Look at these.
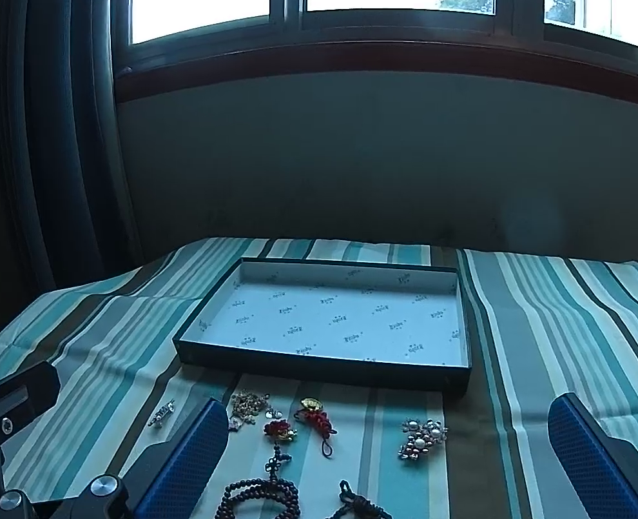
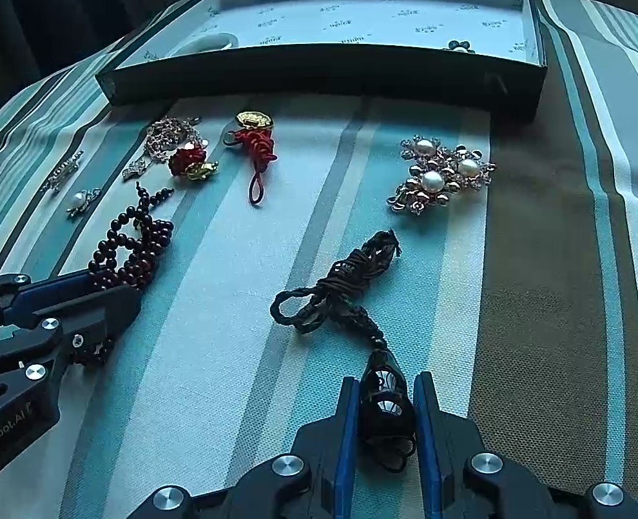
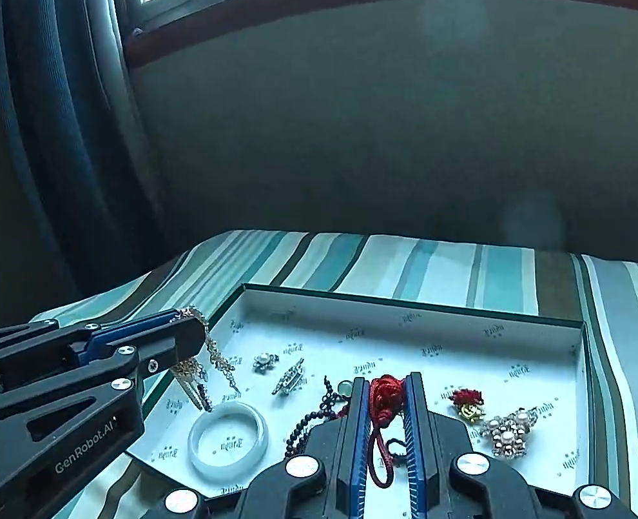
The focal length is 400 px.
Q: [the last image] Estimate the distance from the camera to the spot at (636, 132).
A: That's 47.2 cm.
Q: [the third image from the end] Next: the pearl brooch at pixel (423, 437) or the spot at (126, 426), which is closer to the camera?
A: The pearl brooch at pixel (423, 437) is closer.
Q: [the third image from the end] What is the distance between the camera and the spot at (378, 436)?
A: Close to 33.1 cm.
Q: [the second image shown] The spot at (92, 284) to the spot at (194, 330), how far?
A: The distance is about 5.6 cm.
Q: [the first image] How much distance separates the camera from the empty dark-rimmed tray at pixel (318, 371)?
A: Estimated at 39.6 cm.
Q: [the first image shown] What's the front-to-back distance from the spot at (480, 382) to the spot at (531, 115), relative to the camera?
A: The spot at (531, 115) sits 39.4 cm further back.
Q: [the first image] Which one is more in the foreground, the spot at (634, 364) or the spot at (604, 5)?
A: Looks like the spot at (634, 364).
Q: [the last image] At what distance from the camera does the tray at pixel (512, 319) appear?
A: Approximately 29.2 cm.
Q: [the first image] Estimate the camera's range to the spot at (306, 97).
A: Looks like 87.1 cm.
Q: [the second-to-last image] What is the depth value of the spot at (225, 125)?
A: It's roughly 22.7 cm from the lens.
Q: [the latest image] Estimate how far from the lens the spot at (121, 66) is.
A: Around 75.1 cm.
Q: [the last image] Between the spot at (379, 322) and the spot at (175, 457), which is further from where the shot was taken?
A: The spot at (379, 322) is deeper.
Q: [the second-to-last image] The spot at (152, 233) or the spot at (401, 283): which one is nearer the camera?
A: The spot at (401, 283) is closer to the camera.
